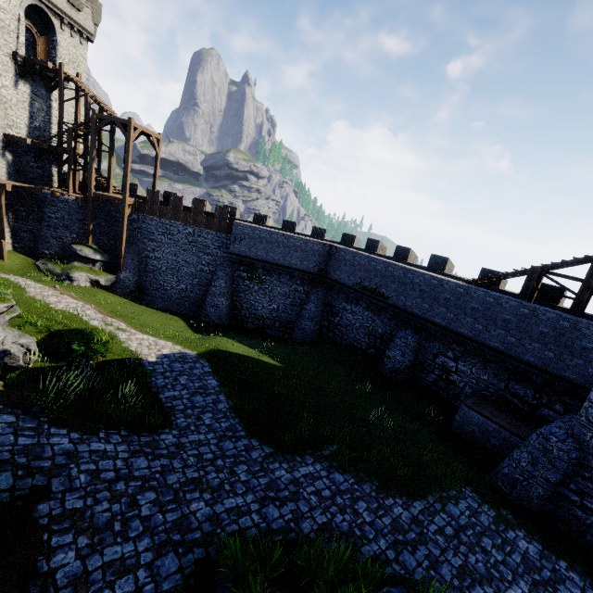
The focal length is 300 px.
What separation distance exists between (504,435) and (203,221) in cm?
2392

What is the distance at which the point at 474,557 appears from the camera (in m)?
8.55

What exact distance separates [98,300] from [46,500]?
59.8 ft

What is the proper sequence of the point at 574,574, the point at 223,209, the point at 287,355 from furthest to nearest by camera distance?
the point at 223,209 → the point at 287,355 → the point at 574,574

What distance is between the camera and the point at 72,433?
8188 mm

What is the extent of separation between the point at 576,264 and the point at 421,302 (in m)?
7.29

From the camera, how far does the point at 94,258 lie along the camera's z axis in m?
24.8

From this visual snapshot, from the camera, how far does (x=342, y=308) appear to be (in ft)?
76.3

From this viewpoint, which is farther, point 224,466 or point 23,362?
point 23,362

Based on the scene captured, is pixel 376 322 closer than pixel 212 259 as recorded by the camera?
Yes

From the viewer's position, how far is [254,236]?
24141mm

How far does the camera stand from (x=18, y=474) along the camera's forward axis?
21.8ft

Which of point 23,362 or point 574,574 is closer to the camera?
point 574,574

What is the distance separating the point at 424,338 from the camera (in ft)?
59.8

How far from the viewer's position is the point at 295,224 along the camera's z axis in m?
27.8

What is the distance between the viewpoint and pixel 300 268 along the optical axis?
2428 cm

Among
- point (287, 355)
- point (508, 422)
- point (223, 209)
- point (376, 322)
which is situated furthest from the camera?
point (223, 209)

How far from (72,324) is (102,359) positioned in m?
4.09

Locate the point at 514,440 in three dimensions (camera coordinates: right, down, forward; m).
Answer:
(9.36, 6.18, 12.72)

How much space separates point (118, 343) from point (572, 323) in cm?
2101

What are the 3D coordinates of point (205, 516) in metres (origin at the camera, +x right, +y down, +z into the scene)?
(-2.33, 5.63, 7.58)

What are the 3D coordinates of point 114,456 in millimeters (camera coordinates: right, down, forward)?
(-5008, 4397, 8156)

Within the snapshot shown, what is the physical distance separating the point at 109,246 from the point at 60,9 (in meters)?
19.9
